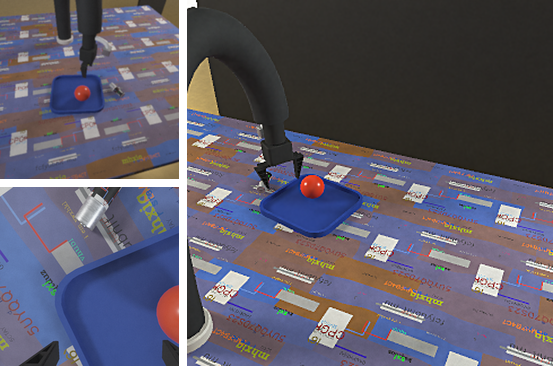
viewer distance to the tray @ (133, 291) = 16.0 cm
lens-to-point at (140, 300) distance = 16.0 cm
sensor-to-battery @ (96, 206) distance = 13.5 cm
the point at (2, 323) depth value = 18.5 cm
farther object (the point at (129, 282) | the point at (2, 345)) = the point at (2, 345)
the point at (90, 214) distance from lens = 13.7 cm
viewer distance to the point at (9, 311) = 18.2 cm
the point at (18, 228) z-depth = 16.7 cm
